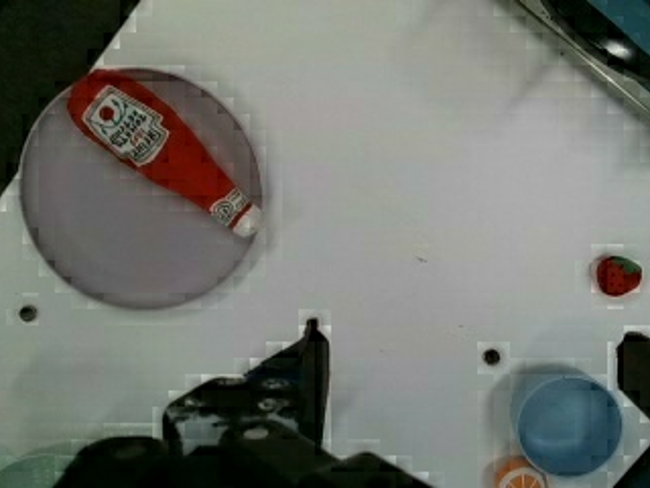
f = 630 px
(1) Depth to the surface at x=573, y=334, please.
Solution: 61.0 cm.
(2) Where along the depth axis is the surface at x=482, y=383, counting from the camera?
Solution: 60.9 cm.
(3) How far away does the surface at x=307, y=86 sit from the point where this was shot?
Solution: 60.2 cm.
(4) Estimate depth: the surface at x=600, y=135.
Solution: 60.7 cm.
(5) How far is it from the surface at x=340, y=153 over to the surface at x=110, y=198?
Solution: 21.4 cm.
